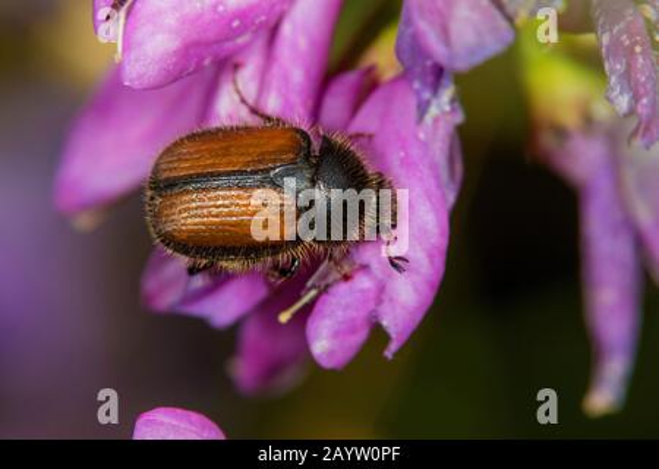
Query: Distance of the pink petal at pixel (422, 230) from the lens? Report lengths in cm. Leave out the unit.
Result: 7.0
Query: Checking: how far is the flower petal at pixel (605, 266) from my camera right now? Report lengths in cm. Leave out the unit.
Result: 8.5
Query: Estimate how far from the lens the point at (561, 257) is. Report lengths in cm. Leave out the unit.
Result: 10.6
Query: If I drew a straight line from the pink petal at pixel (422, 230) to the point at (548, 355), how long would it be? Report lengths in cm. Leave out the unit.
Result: 3.7
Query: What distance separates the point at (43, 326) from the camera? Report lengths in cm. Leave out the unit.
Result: 10.9
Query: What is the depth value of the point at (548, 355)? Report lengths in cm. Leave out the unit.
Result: 10.5
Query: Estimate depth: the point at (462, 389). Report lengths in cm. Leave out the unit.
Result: 10.6
